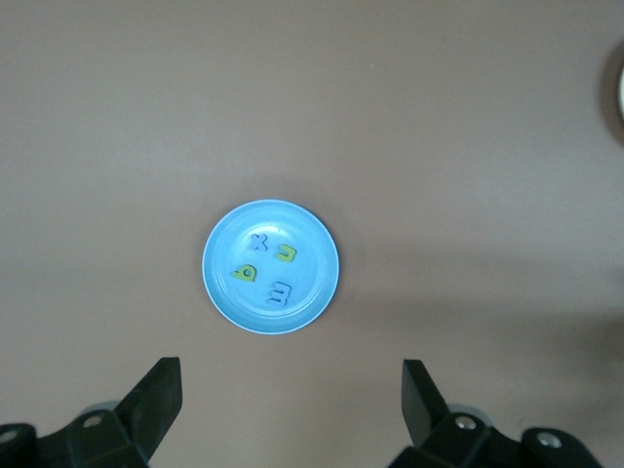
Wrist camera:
### Is the blue plate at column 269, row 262 leftward or rightward of the gripper?
Left

### Question for the scene: gripper goes 60 centimetres ahead in its facing direction — is the blue plate still beyond it?
No

